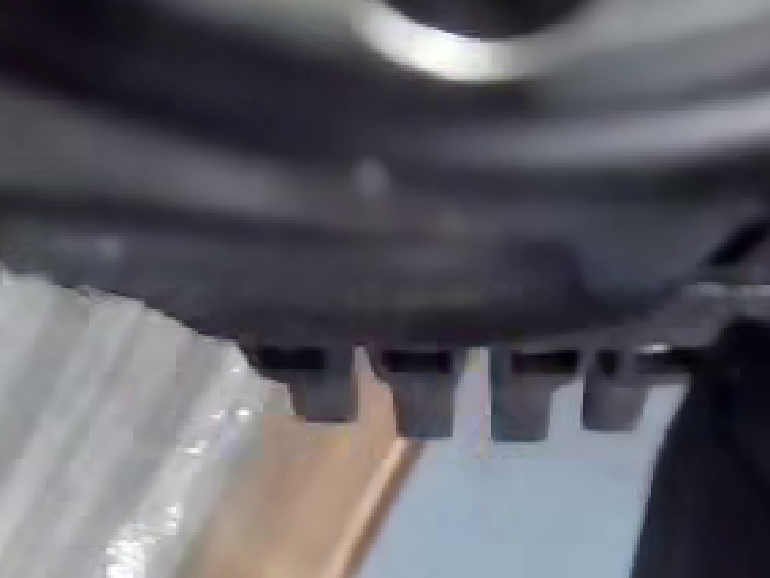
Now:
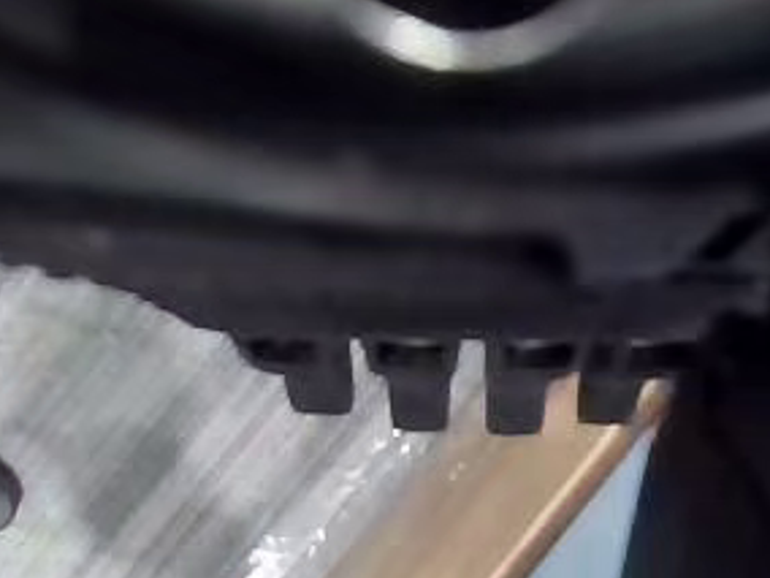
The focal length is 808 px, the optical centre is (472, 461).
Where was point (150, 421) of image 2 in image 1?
out of view
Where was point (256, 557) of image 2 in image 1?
[115, 549]
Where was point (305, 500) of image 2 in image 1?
[154, 484]
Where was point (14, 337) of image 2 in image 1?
out of view
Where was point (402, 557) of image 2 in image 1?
[263, 517]
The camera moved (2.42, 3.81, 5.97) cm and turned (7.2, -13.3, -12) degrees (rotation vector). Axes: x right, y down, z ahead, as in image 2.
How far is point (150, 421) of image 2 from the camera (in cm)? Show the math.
In image 1: out of view, so can't triangulate
Depth by eye ≈ 68.3 cm
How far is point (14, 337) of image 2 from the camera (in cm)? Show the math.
In image 1: out of view, so can't triangulate
Depth by eye ≈ 61.4 cm
